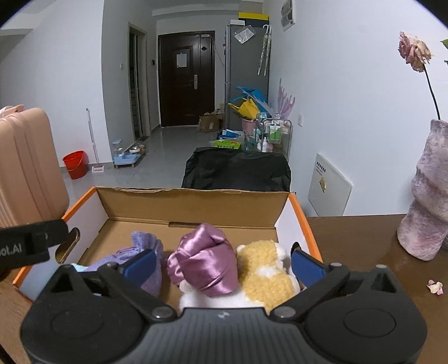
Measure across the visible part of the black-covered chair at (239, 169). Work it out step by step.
True size: about 49.2 cm
Opposite edges: (185, 167), (290, 171)
Size in the image = sqrt((290 - 185)^2 + (171 - 167)^2) = 105 px
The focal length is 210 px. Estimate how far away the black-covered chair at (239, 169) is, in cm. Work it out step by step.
Distance from the camera = focal length * true size / size in the image = 210 * 49.2 / 105 = 98.4 cm
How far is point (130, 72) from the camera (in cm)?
262.4
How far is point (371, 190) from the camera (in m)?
0.684
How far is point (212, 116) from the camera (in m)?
3.687
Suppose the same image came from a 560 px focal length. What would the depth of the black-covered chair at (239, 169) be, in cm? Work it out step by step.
Distance from the camera = focal length * true size / size in the image = 560 * 49.2 / 105 = 262.4 cm
